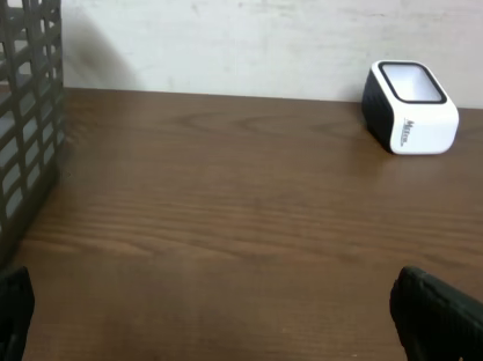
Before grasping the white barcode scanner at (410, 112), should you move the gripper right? yes
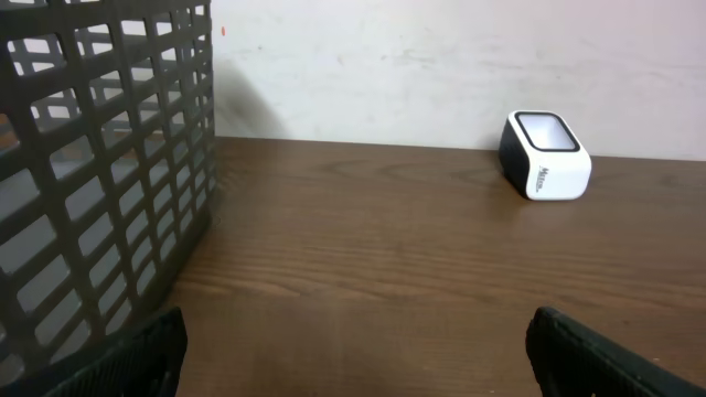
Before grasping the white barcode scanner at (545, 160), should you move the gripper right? yes
